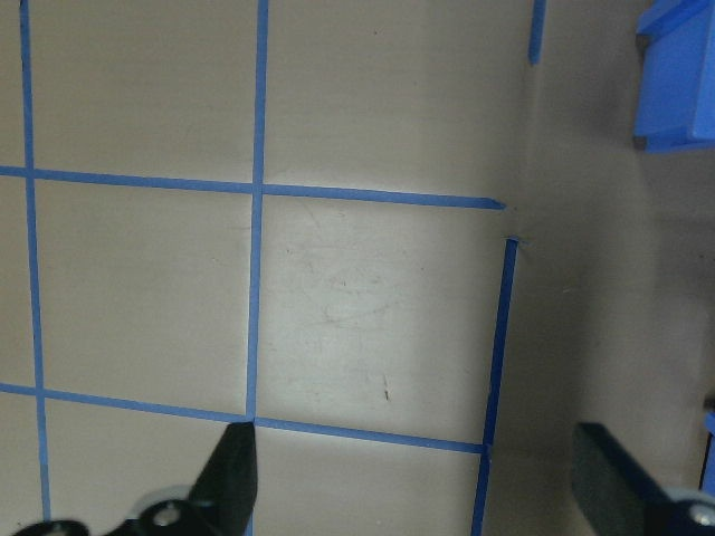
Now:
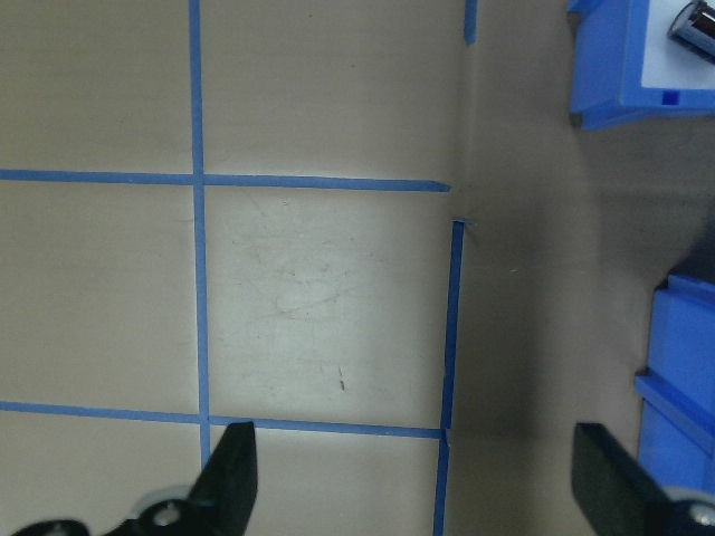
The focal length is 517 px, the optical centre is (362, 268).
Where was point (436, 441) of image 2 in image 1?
[477, 456]
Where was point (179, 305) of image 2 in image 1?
[232, 308]
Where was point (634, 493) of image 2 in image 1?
on the gripper
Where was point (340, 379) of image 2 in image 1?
[384, 389]
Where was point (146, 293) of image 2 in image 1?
[202, 295]
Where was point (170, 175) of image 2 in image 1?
[230, 183]
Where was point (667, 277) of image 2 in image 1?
out of view
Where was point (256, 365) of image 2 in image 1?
[303, 371]
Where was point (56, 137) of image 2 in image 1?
[124, 143]
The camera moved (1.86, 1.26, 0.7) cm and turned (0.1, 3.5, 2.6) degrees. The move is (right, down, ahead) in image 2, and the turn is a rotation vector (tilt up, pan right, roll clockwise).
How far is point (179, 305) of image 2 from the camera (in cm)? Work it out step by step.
Match in image 1: (232, 308)
Lens distortion: small
Corrected for the turn = (232, 308) rotated by (-0.1, -3.5, -2.6) degrees = (200, 316)
Parallax in x = 200 − 179 = 21 px
Pixels from centre = 200 − 362 = -162 px
Depth = (focal length × move right − pixels from centre × move ahead) / parallax = (517 × 1.86 − (-162) × 0.7) / 21 = (961.62 − (-113.4)) / 21 = 1075.02 / 21 = 51.2 cm
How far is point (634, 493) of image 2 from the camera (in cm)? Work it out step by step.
Match in image 1: it moves with the camera, so can't triangulate
Estimated depth ≈ 10.6 cm
